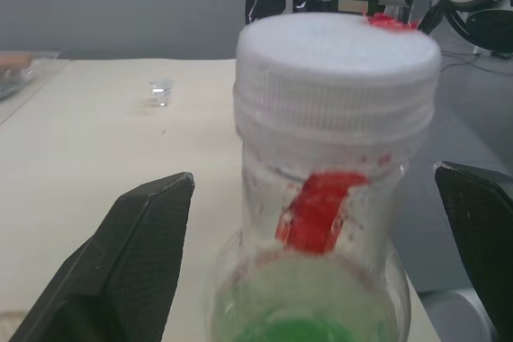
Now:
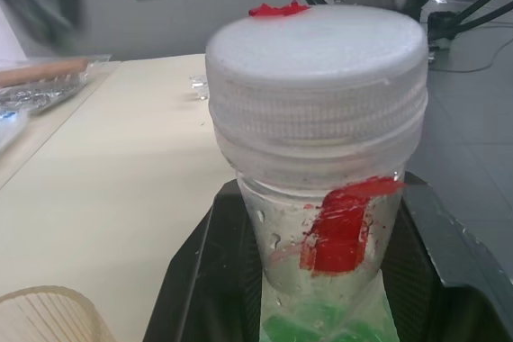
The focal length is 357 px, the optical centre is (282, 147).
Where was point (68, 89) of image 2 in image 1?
[8, 86]
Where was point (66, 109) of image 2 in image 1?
[5, 108]
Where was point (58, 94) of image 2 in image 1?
out of view
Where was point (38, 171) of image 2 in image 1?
out of view
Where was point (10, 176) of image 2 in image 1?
out of view
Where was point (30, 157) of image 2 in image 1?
out of view
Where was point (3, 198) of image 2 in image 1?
out of view
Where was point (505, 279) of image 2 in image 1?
on the gripper
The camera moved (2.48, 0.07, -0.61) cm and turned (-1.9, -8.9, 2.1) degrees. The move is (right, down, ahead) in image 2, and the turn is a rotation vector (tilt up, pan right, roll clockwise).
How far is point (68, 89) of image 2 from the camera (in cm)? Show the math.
Same point in image 1: (8, 86)
Lens distortion: too large to triangulate
Depth by eye ≈ 49.6 cm
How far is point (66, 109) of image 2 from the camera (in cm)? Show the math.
Same point in image 1: (5, 108)
Lens distortion: too large to triangulate
Depth by eye ≈ 48.3 cm
